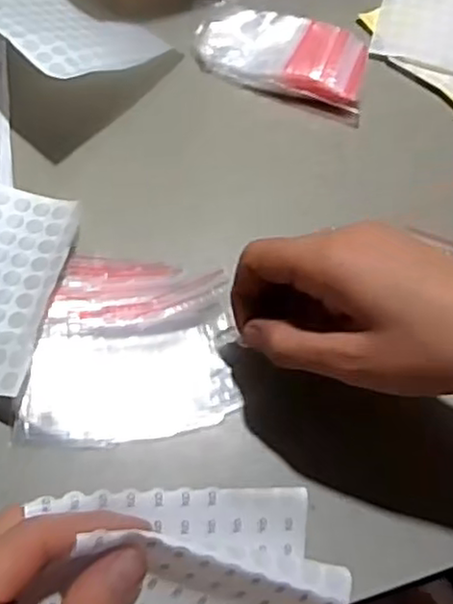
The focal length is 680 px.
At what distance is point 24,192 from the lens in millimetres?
388

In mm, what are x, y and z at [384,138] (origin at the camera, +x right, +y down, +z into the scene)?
(100, -107, 455)

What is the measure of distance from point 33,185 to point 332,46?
217 millimetres

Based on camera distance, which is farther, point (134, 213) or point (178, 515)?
point (134, 213)

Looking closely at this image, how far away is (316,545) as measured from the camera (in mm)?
338

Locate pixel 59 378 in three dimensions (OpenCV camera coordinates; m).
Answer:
(-0.087, 0.039, 0.341)

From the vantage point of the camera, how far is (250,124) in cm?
44.6

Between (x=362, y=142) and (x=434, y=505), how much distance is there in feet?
0.73

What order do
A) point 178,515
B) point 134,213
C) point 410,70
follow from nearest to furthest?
point 178,515 → point 134,213 → point 410,70

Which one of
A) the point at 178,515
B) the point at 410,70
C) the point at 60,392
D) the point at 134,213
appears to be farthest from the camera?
the point at 410,70

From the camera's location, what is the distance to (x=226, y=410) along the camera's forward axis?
0.35m

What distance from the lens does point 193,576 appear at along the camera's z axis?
0.937ft

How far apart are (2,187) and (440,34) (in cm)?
31.8

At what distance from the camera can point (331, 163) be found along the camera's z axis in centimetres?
44.0

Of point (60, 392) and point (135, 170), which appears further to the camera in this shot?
point (135, 170)

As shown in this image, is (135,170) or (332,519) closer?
(332,519)

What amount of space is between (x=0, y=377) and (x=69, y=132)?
7.03 inches

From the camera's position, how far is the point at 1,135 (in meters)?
0.41

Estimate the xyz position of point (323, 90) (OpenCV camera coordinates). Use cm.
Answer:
(6.1, -13.8, 45.0)

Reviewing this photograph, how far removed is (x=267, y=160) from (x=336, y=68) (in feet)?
0.26

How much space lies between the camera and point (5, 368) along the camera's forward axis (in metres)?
0.33

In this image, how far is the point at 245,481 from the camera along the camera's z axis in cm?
34.3

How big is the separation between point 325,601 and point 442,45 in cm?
37.0
